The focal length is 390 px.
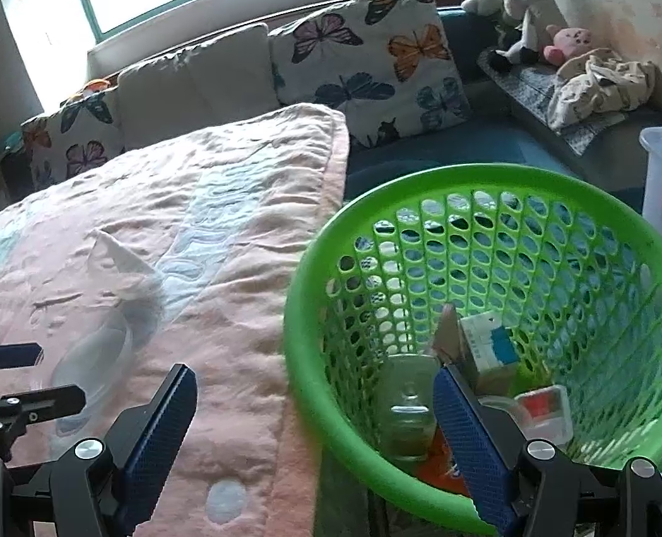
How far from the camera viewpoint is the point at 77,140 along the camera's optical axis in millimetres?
1156

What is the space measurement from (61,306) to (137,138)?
1.10 m

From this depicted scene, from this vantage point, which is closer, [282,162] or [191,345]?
[191,345]

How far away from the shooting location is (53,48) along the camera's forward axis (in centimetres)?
135.9

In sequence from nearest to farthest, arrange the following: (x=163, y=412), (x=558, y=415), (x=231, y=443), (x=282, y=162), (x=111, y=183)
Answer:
(x=163, y=412) → (x=231, y=443) → (x=558, y=415) → (x=282, y=162) → (x=111, y=183)

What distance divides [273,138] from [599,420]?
1.572ft

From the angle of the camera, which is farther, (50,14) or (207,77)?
(50,14)

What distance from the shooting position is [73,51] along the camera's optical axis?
1526mm

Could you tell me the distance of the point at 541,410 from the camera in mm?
317

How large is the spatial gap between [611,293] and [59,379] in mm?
442

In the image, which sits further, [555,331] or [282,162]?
[282,162]

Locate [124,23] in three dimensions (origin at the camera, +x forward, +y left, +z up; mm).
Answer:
(1689, 1184, 1432)

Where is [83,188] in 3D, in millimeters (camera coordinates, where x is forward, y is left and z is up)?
(560, 423, 138)

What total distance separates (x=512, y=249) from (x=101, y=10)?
2.50m

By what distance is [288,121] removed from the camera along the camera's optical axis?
1.710 feet

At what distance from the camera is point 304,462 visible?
0.17 meters

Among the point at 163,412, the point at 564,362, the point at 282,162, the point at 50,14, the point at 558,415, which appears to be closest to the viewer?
the point at 163,412

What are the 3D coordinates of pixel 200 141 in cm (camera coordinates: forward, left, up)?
(54.7, 19.6, 19.4)

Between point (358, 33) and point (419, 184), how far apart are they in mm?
961

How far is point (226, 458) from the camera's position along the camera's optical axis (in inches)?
6.74

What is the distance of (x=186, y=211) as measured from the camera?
1.271ft

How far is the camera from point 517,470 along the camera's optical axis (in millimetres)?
69

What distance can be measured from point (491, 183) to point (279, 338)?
210 millimetres
